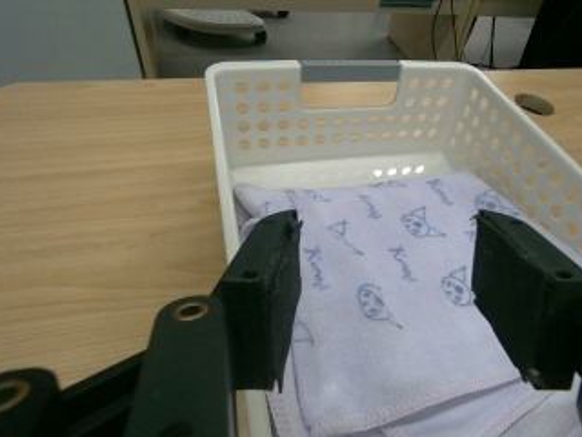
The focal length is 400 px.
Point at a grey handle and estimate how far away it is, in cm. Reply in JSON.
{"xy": [321, 70], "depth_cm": 28.5}
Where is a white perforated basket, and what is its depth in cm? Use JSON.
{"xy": [451, 128], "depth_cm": 34.6}
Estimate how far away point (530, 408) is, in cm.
19.3
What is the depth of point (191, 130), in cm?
34.0
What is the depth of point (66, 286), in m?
0.225
